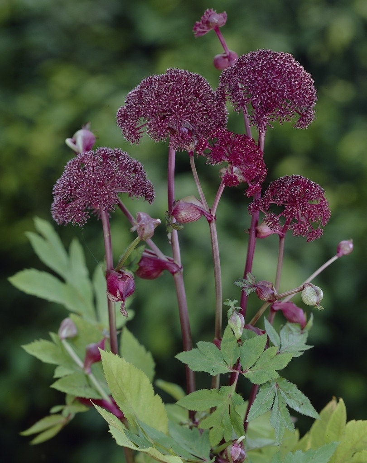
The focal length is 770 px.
Operator: Taking depth into account, what's the distance between the unopened bud @ (x=190, y=210) and the drooping bud @ (x=119, y=287)? A rough figure will do. Answer in a sentence.
Robot: The vector from the unopened bud @ (x=190, y=210) to the drooping bud @ (x=119, y=287) has a length of 100 mm.
Operator: Along the viewing direction, how far away is the drooping bud @ (x=119, y=287)? A rough figure will do. Answer in a sentence.
Robot: From the lens, the drooping bud @ (x=119, y=287) is about 732 mm away.
Operator: How far off is the clustered flower dome @ (x=171, y=109) from the serrated green leaf @ (x=133, y=392)? A rough figure will do. Answer in a sentence.
Robot: The Euclidean distance from the serrated green leaf @ (x=133, y=392) to the clustered flower dome @ (x=171, y=109) measures 276 mm.
Operator: I'd like the distance from the camera to the clustered flower dome @ (x=171, y=109). A rough figure will do. Answer in a sentence.
Robot: The clustered flower dome @ (x=171, y=109) has a depth from the camera of 711 mm.
